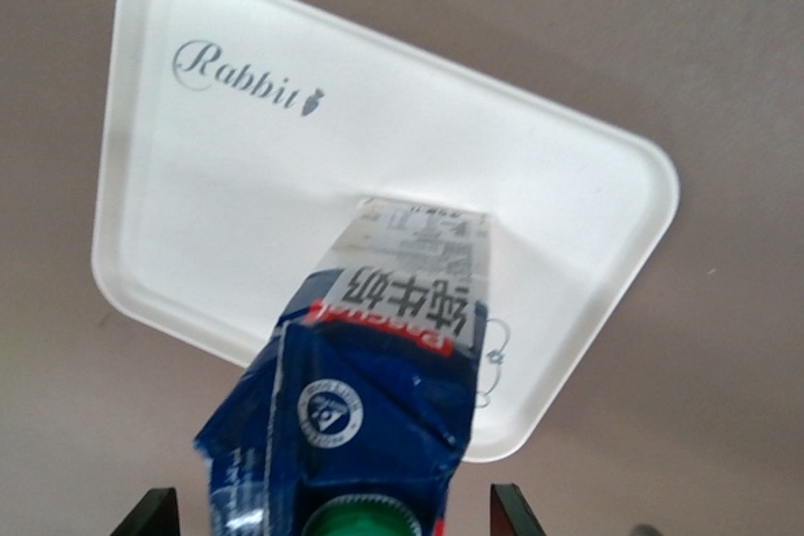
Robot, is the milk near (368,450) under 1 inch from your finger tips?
no

